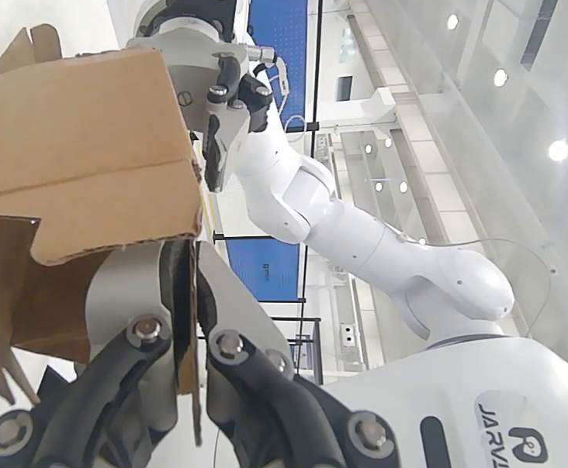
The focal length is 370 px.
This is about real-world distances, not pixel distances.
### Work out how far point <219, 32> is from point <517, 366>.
44.7 centimetres

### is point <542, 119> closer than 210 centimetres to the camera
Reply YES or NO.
NO

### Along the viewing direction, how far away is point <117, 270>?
9.4 centimetres

